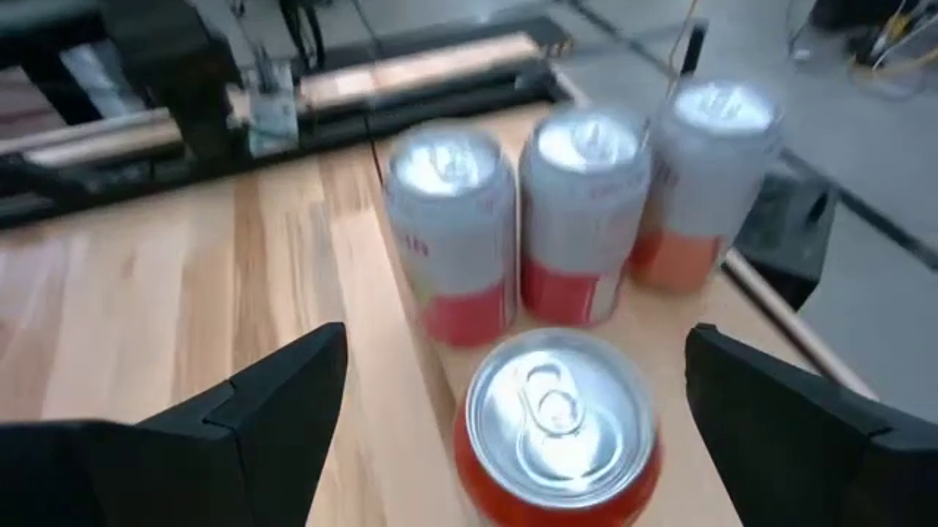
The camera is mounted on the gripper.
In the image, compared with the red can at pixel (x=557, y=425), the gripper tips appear higher.
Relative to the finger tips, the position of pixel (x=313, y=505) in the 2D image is lower.
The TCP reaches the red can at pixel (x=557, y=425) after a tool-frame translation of 2 cm right, 5 cm down and 4 cm forward.
